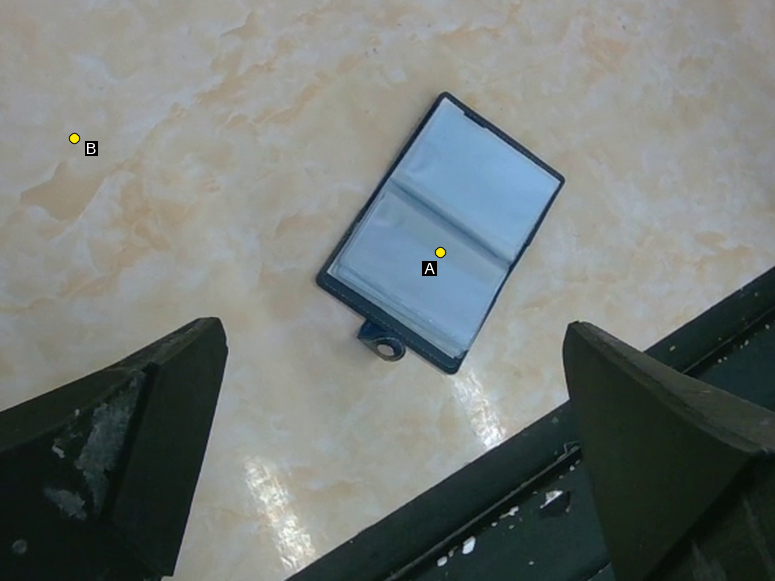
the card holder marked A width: 10.1 centimeters.
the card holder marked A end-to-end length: 16.4 centimeters.
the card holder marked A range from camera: 36.9 centimeters.
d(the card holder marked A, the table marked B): 22.1 centimeters.
